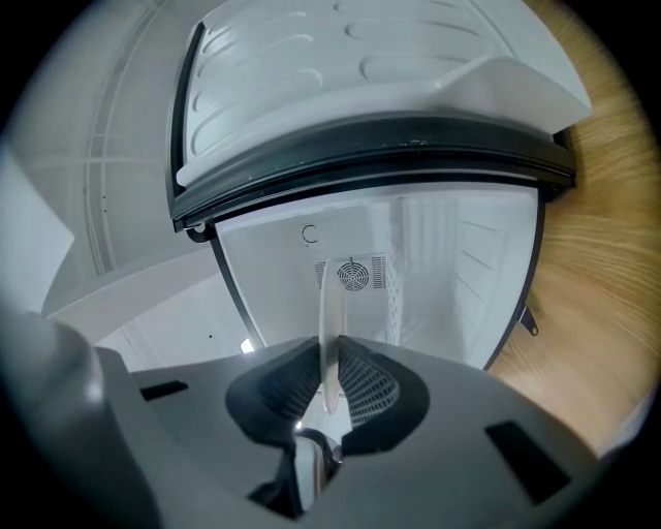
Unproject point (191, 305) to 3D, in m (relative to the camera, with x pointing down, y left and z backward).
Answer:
(0.653, 2.106, -1.846)

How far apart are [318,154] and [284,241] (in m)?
0.267

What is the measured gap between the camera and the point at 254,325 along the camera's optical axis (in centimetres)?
23.8

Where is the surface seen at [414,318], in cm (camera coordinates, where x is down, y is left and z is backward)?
(16.4, -24.1, -40.5)

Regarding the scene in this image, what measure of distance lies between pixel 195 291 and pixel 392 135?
2896 millimetres

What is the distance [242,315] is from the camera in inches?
9.26

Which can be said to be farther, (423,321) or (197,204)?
(423,321)

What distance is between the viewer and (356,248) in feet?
1.196

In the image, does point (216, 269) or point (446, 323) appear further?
point (216, 269)

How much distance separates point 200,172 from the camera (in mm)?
105

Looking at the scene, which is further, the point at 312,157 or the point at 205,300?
the point at 205,300

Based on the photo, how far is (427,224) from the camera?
307mm

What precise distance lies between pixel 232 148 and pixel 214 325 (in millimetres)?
3054

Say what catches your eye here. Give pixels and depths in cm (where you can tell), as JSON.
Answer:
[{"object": "round fan grille", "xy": [354, 274], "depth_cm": 38.5}, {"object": "plate", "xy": [328, 331]}]

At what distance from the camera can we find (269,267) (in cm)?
28.0

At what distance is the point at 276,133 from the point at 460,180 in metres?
0.160

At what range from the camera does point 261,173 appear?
9.5cm

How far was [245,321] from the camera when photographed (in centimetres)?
24.0
